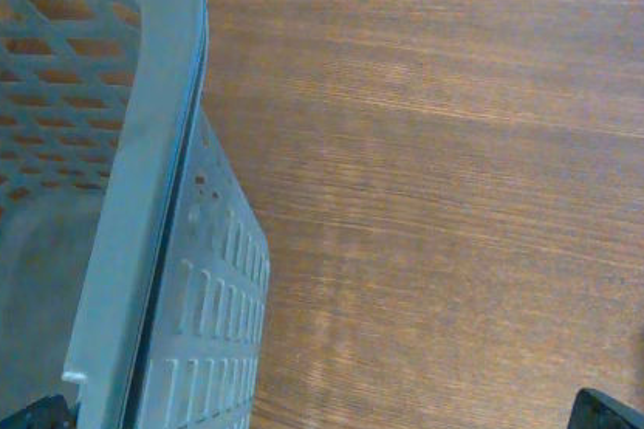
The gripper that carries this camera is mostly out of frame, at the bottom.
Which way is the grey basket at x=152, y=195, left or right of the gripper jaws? left
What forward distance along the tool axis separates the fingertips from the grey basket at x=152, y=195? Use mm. 43
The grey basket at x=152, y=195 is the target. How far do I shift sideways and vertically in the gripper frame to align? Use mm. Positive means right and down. (-41, -29)
